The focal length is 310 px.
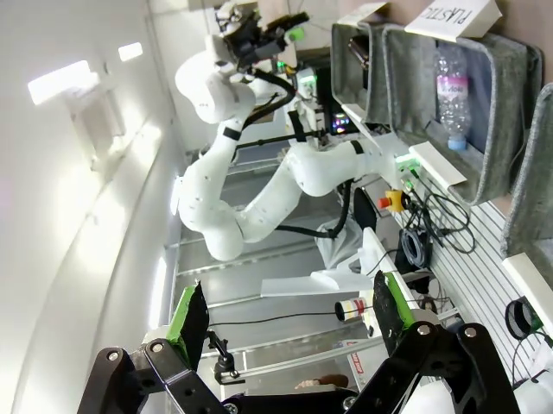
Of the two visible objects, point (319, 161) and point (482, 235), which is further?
point (319, 161)

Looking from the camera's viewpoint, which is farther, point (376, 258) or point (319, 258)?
point (319, 258)

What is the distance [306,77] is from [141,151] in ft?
8.493

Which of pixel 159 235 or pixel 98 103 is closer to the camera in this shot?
pixel 98 103

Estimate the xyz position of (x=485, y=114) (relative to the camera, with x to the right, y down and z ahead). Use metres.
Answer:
(0.328, -0.157, 0.402)

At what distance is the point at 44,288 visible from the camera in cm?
149.3

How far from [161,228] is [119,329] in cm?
177.8

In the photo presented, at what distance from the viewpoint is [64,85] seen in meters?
2.047

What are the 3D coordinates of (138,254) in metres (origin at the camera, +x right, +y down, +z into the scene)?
(-1.397, 0.405, 2.981)

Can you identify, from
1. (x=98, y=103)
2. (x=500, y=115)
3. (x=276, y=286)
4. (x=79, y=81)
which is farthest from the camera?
(x=98, y=103)

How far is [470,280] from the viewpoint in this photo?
0.737 m

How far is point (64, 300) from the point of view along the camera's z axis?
5.438 feet

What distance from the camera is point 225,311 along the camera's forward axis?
3.294 m

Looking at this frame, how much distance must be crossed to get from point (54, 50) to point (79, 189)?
123.2cm

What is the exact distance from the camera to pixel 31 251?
1.461 m

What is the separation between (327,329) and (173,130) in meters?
4.285

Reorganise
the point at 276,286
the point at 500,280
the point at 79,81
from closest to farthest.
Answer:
the point at 500,280 < the point at 276,286 < the point at 79,81

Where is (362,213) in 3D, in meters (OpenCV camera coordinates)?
(0.707, -0.006, 2.531)

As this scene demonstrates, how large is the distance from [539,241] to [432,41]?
1.256ft

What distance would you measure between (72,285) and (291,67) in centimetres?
203.9

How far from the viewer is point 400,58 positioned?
50.5cm

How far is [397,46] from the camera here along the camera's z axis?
19.27 inches

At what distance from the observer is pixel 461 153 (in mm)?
476
